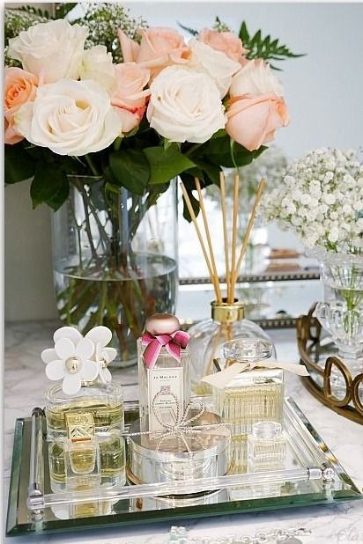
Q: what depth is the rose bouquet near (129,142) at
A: about 1.34 m
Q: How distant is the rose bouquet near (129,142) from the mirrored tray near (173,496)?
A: about 0.41 m
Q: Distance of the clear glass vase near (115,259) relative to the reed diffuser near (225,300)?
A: about 0.13 m
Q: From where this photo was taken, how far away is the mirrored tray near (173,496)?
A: about 1.11 m
